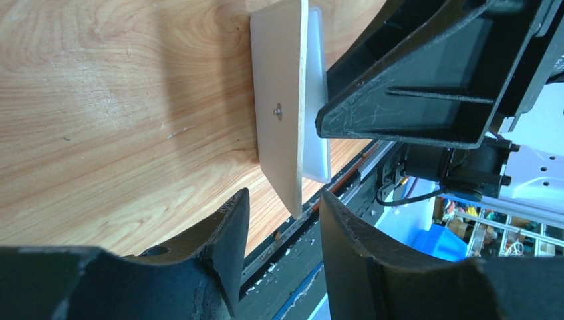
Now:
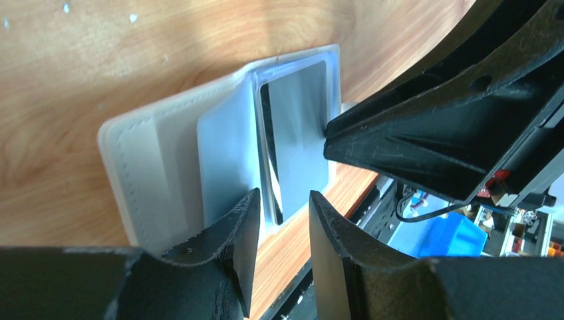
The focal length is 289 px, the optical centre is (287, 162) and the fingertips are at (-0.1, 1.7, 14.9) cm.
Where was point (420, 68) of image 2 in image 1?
[381, 19]
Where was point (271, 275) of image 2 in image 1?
[256, 217]
